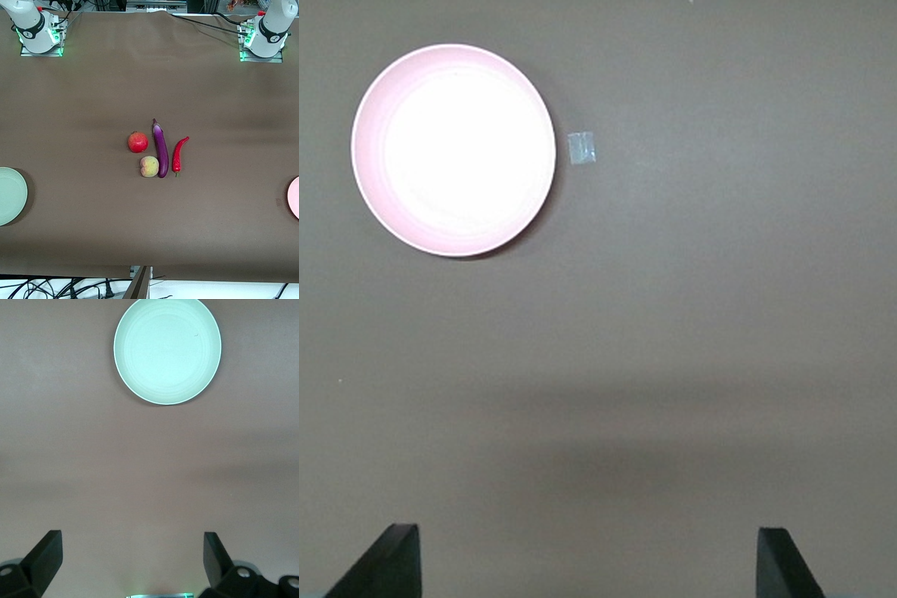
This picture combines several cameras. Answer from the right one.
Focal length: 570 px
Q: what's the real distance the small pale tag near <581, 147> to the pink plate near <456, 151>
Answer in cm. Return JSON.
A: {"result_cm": 12.3}
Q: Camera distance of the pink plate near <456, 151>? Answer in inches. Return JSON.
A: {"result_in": 22.7}
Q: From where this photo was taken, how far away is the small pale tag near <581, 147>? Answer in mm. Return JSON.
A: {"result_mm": 572}
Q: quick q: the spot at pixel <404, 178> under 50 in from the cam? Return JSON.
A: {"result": true}
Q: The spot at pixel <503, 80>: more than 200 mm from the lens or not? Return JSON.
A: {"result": true}
